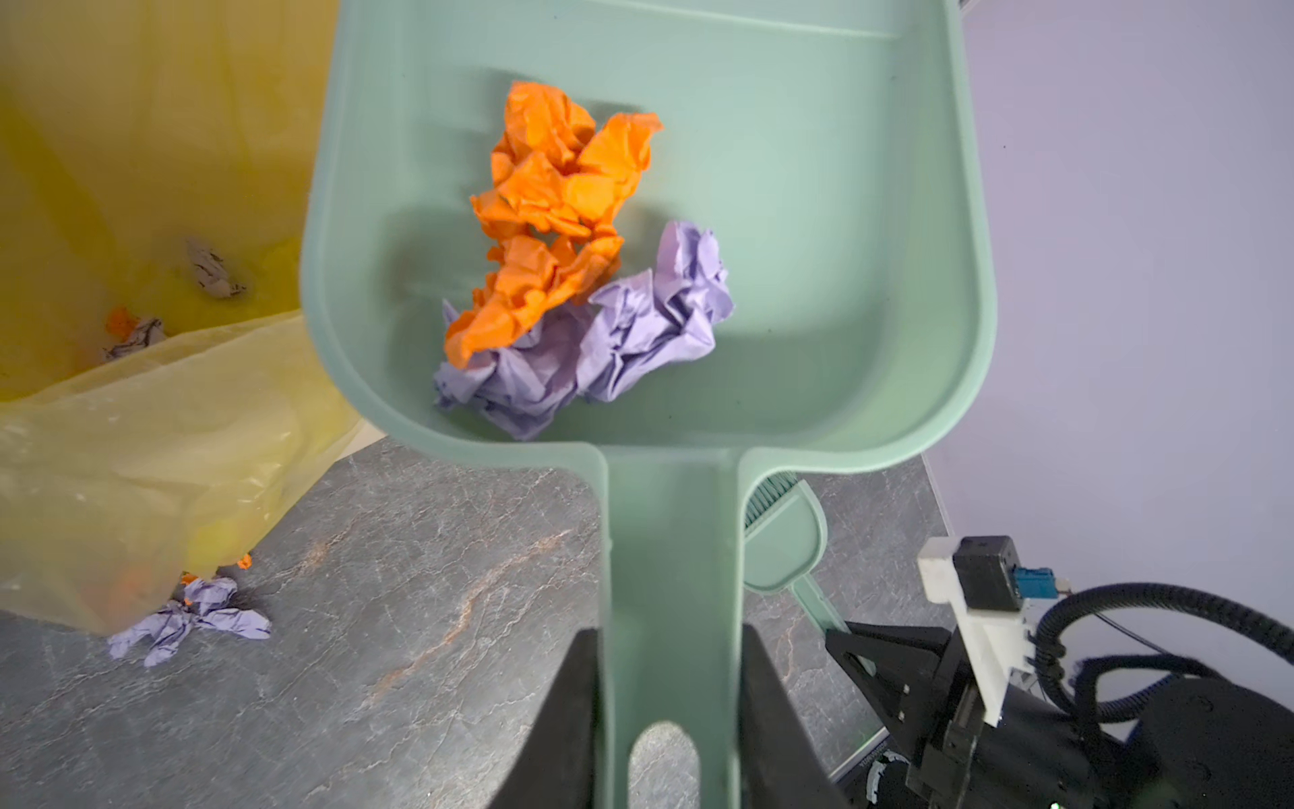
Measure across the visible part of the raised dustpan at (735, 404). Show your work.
Actual size ≈ 11.8 cm
Edge pixels: (352, 404), (970, 404)
Apparent size = 970 - 352 = 618 px
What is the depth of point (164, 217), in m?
0.304
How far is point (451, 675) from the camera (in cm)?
34.9
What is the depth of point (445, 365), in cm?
10.5
